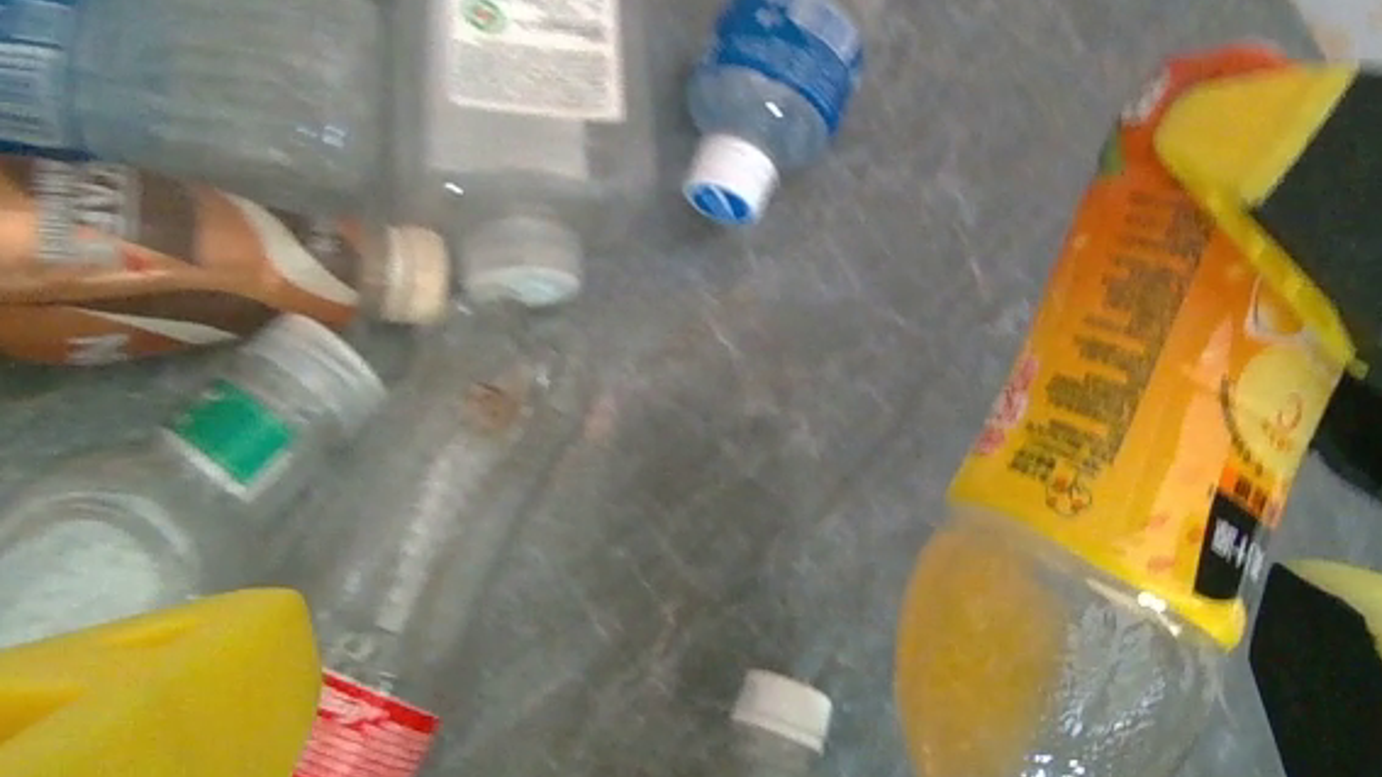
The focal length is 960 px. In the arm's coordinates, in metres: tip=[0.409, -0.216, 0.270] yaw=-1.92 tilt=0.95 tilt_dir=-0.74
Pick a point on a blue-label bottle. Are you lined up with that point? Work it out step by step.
Blue-label bottle: at (781, 71)
Spot straight below the gripper: (422, 645)
Gap right in the image ≈ 0.094 m
Gap up in the image ≈ 0.199 m
Image right, in the arm's axes = (cos(yaw), sin(yaw)) = (cos(-1.92), sin(-1.92)) = (-0.342, -0.940)
Image up, in the arm's axes = (-sin(yaw), cos(yaw)) = (0.940, -0.342)
Move = gap right × image right + gap up × image up = 0.094 × (-0.342, -0.940) + 0.199 × (0.940, -0.342) = (0.155, -0.156) m
New position = tip + move = (0.409, -0.216) + (0.155, -0.156) = (0.564, -0.372) m
Distance to move = √(0.155² + (-0.156)²) = 0.220 m
Lined up (within 0.02 m)? 0.220 ≥ 0.02, so no
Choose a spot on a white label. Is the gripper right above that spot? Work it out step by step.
White label: at (515, 10)
Spot straight below the gripper: (422, 645)
Gap right in the image ≈ -0.002 m
Gap up in the image ≈ 0.206 m
Image right, in the arm's axes = (cos(yaw), sin(yaw)) = (cos(-1.92), sin(-1.92)) = (-0.342, -0.940)
Image up, in the arm's axes = (-sin(yaw), cos(yaw)) = (0.940, -0.342)
Move = gap right × image right + gap up × image up = -0.002 × (-0.342, -0.940) + 0.206 × (0.940, -0.342) = (0.194, -0.069) m
New position = tip + move = (0.409, -0.216) + (0.194, -0.069) = (0.603, -0.285) m
Distance to move = √(0.194² + (-0.069)²) = 0.206 m
Lined up (within 0.02 m)? 0.206 ≥ 0.02, so no
